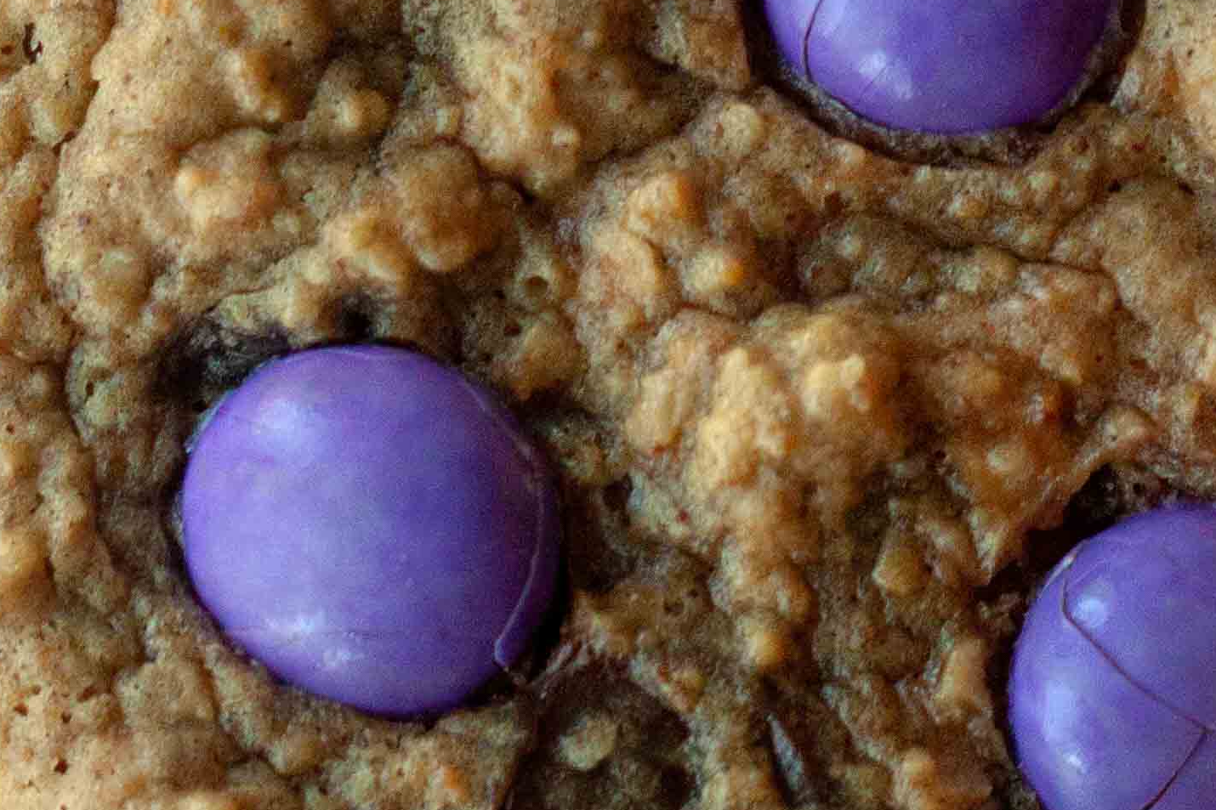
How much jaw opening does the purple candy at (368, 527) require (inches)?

0.6 in

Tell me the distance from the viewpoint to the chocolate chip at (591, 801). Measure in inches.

7.9 in

